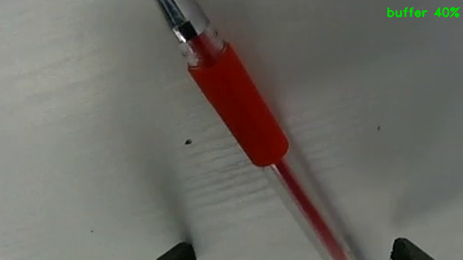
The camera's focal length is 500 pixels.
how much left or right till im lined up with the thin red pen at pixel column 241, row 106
Left by 1.0 centimeters
